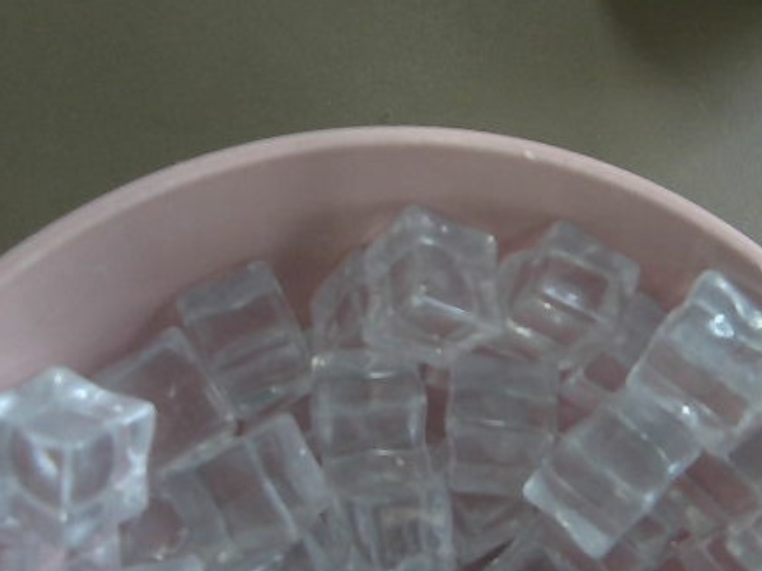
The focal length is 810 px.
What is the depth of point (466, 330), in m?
0.160
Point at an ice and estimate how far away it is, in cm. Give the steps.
Location: (60, 444)
Edge pixels: (29, 528), (89, 382)
Apparent size = √((89 − 29)² + (528 − 382)²) = 158 px
Real size ≈ 2.7 cm
Depth = focal length × real size / apparent size = 810 × 2.7 / 158 = 13.8 cm
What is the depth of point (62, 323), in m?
0.146
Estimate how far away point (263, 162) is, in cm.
14.5
